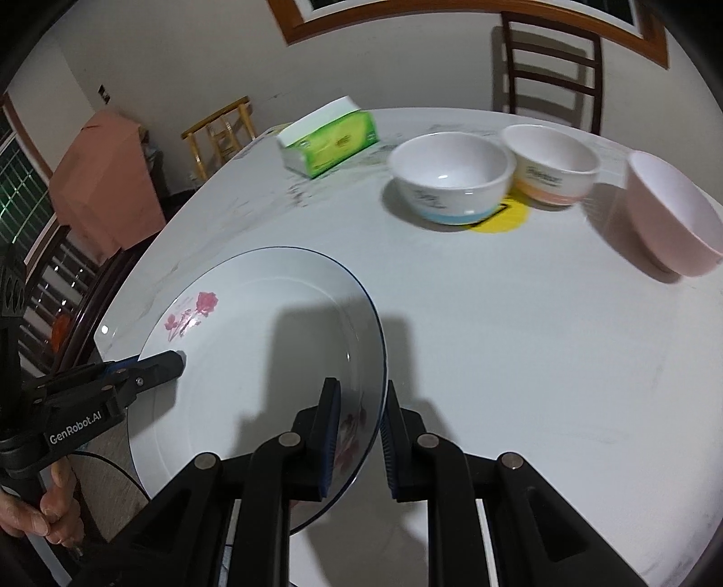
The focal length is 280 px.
Prompt: Measure how far the surface at 157,336 and the surface at 351,378 are from each other. Answer in centimetres. Return JSON.
Response: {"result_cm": 14.1}

Prompt: Measure how far the surface at 275,146 and the surface at 143,231 are from each other. Answer in centimetres. Return JSON.
Response: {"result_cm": 179.1}

Prompt: Measure how far the surface at 476,155 and the surface at 207,200 are from each other. Answer in centimetres. Return JSON.
Response: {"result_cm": 48.6}

Prompt: Depth estimate for the surface at 275,146, please. Answer in centimetres. Return JSON.
Response: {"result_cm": 51.5}

